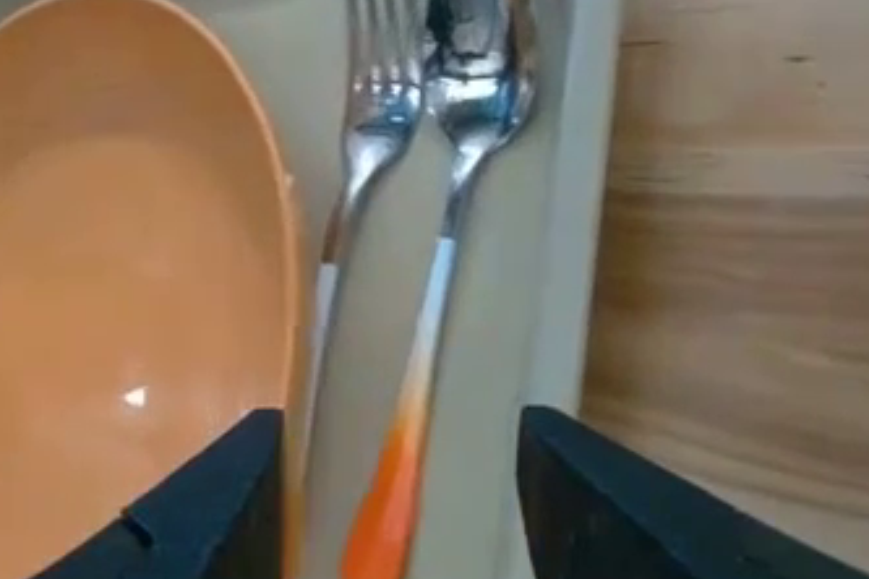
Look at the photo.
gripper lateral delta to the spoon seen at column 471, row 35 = right 2.8 cm
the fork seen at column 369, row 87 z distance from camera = 25.6 cm
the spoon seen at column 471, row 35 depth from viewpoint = 23.4 cm
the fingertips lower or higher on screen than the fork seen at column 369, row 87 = lower
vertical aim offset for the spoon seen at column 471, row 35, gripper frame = up 4.2 cm
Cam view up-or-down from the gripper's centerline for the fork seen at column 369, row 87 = up
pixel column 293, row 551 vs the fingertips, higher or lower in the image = lower
